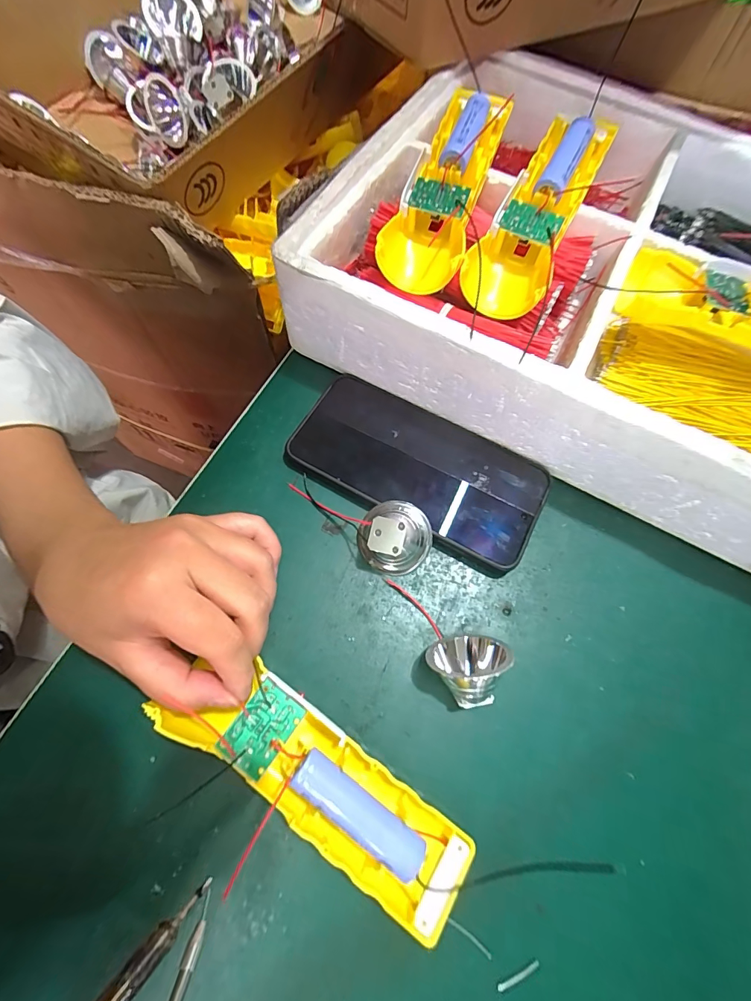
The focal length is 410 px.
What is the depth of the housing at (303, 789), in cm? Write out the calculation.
Edges: (148, 702), (441, 937)
True size across the view ≈ 17.5 cm
Size in pixels = √((441 − 148)² + (937 − 702)²) = 376 px
Depth = focal length × true size ÷ size in pixels = 410 × 17.5 ÷ 376 = 19.1 cm
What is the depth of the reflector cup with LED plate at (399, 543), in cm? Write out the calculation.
Edges: (394, 500), (394, 576)
True size across the view ≈ 4.5 cm
Size in pixels = 576 − 500 = 76 px
Depth = focal length × true size ÷ size in pixels = 410 × 4.5 ÷ 76 = 24.3 cm
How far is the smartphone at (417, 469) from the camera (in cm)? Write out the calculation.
Edges: (312, 409), (533, 530)
True size across the view ≈ 17.0 cm
Size in pixels = √((533 − 312)² + (530 − 409)²) = 252 px
Depth = focal length × true size ÷ size in pixels = 410 × 17.0 ÷ 252 = 27.7 cm
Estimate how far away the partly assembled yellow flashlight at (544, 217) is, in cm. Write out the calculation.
Edges: (575, 118), (487, 318)
True size across the view ≈ 14.2 cm
Size in pixels = √((575 − 487)² + (318 − 118)²) = 219 px
Depth = focal length × true size ÷ size in pixels = 410 × 14.2 ÷ 219 = 26.6 cm
